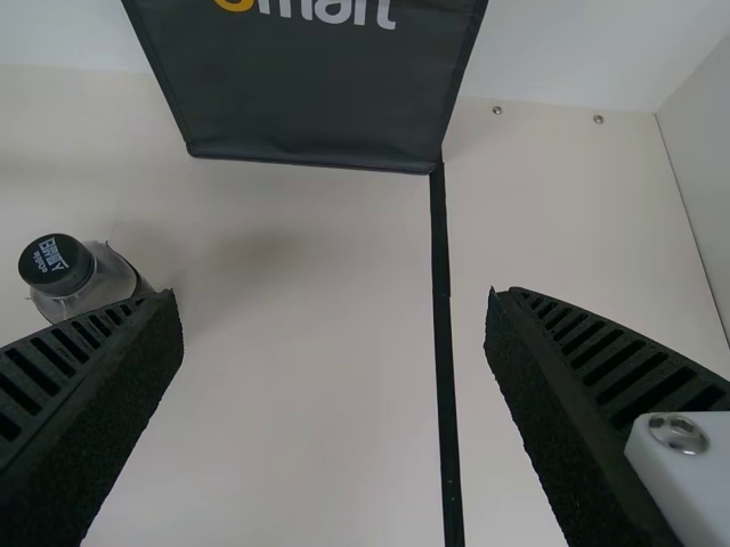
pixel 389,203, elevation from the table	0 mm
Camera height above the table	432 mm
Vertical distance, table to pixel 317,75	128 mm
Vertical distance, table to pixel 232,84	111 mm
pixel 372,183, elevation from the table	0 mm
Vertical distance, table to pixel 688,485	375 mm
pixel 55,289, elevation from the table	156 mm
